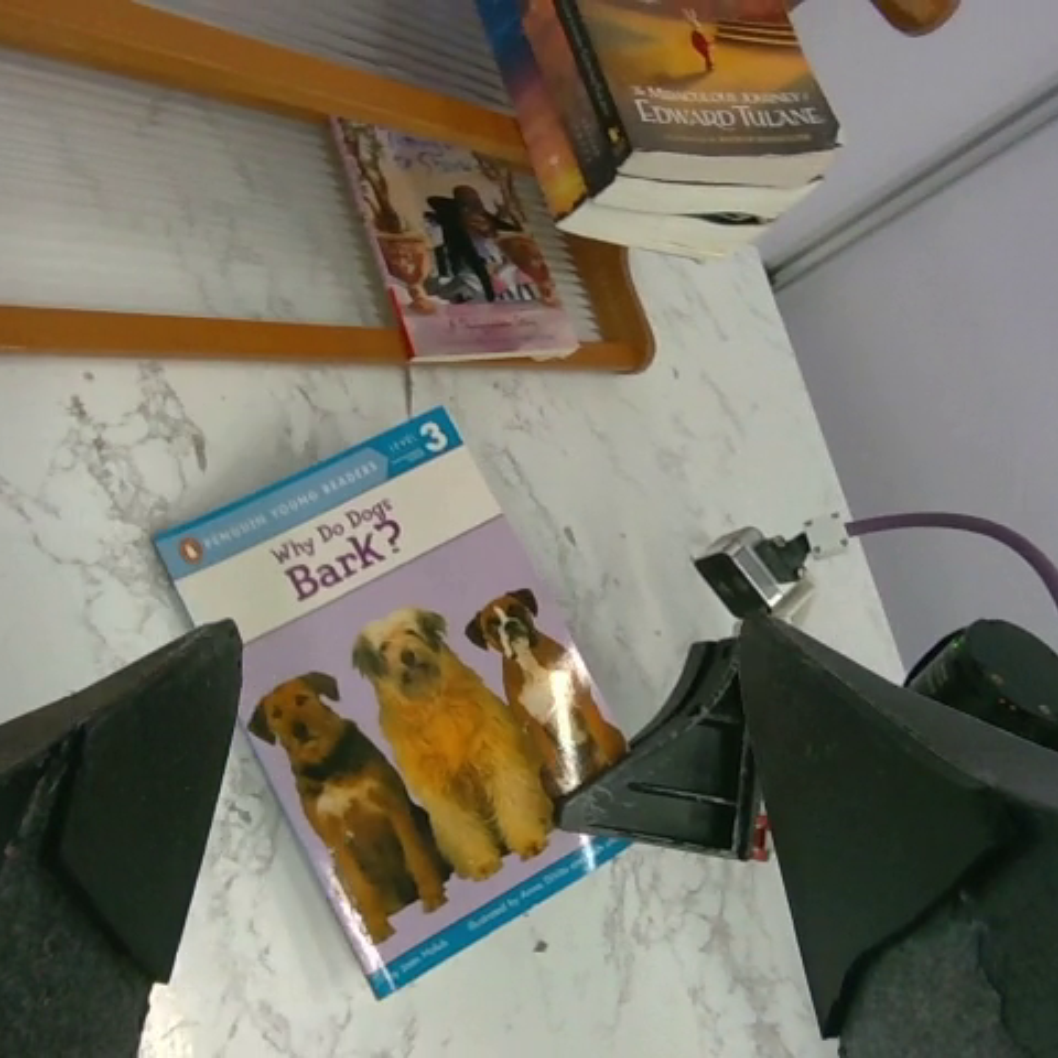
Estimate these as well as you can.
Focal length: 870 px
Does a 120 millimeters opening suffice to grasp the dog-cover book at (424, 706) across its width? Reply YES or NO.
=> NO
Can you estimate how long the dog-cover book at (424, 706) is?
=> roughly 225 millimeters
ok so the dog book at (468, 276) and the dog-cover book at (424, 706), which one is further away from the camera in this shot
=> the dog book
